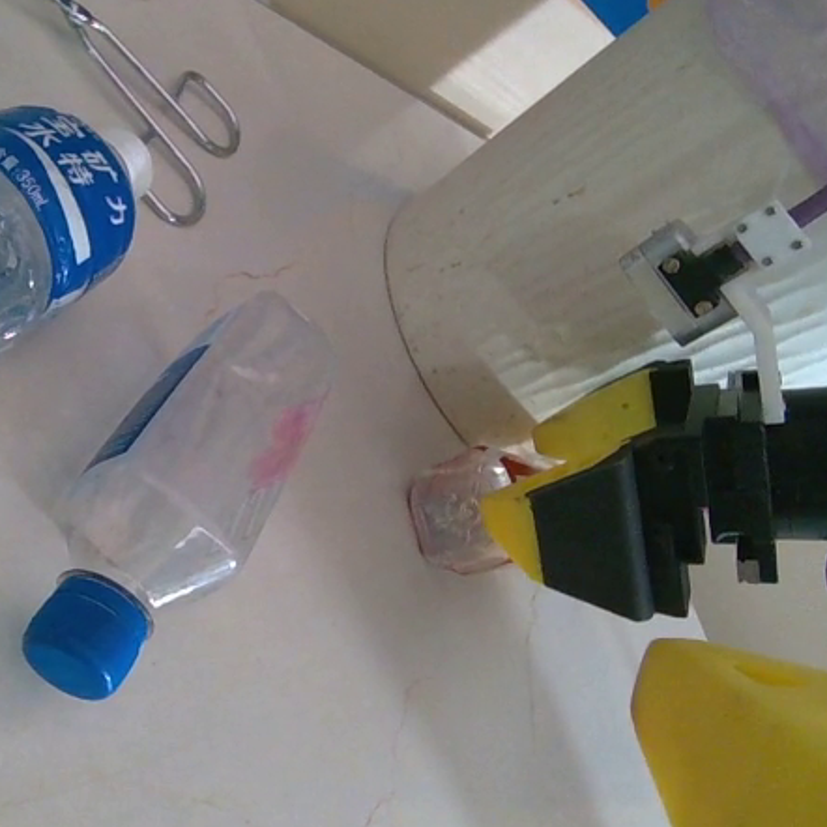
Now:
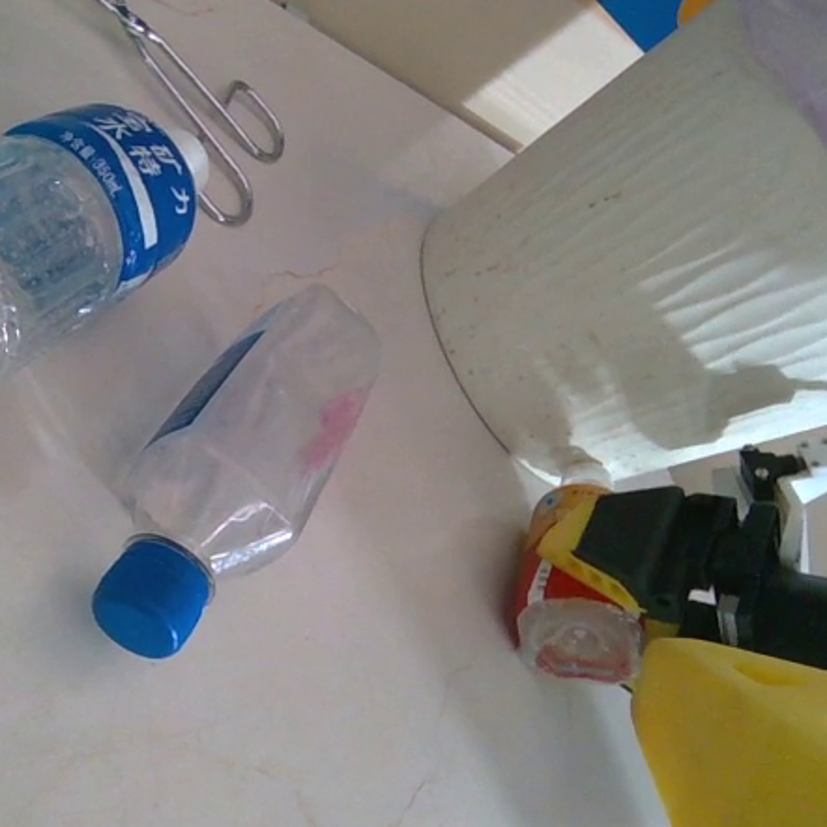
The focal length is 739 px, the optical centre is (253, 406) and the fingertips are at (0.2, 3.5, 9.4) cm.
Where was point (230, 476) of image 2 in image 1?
[169, 505]
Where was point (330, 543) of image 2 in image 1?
[284, 557]
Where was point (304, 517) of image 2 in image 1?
[252, 539]
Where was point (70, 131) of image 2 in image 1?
out of view
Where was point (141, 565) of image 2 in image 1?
[73, 605]
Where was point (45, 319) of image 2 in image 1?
out of view
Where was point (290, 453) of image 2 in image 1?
[237, 475]
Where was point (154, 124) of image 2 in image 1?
[87, 128]
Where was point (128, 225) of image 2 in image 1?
[56, 240]
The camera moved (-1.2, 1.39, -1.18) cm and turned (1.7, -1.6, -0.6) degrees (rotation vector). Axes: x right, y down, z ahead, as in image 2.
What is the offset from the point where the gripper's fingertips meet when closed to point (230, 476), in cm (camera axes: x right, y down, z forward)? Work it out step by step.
In image 1: (169, 505)
Lens distortion: small
Corrected for the turn = (169, 505) rotated by (-1.7, 1.6, 0.6) degrees = (188, 526)
Parallax in y = 526 - 476 = 50 px
Pixels from centre = 526 - 406 = 120 px
Depth = (focal length * move down - pixels from centre * move ahead) / parallax = (739 * 1.39 - 120 * (-1.18)) / 50 = (1027.21 - (-141.6)) / 50 = 1168.81 / 50 = 23.4 cm
Right of the camera = (x - centre x) * depth / focal length = (230 - 253) * 23.4 / 739 = -0.7 cm
Down from the camera = (y - centre y) * depth / focal length = (476 - 406) * 23.4 / 739 = 2.2 cm
Offset = (right, down, depth) - fingertips = (-0.7, 2.2, 23.4) - (0.2, 3.5, 9.4) = (-0.9, -1.3, 14.0) cm
Between the fingers? no
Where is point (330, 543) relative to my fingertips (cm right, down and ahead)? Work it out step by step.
In image 1: (284, 557)
Lens distortion: small
Corrected for the turn = (284, 557) rotated by (-1.7, 1.6, 0.6) degrees = (303, 581)
Parallax in y = 581 - 543 = 38 px
Pixels from centre = 581 - 406 = 175 px
Depth = (focal length * move down - pixels from centre * move ahead) / parallax = (739 * 1.39 - 175 * (-1.18)) / 38 = (1027.21 - (-206.5)) / 38 = 1233.71 / 38 = 32.5 cm
Right of the camera = (x - centre x) * depth / focal length = (330 - 253) * 32.5 / 739 = 3.4 cm
Down from the camera = (y - centre y) * depth / focal length = (543 - 406) * 32.5 / 739 = 6.0 cm
Offset = (right, down, depth) - fingertips = (3.4, 6.0, 32.5) - (0.2, 3.5, 9.4) = (3.2, 2.5, 23.1) cm
Between the fingers? no
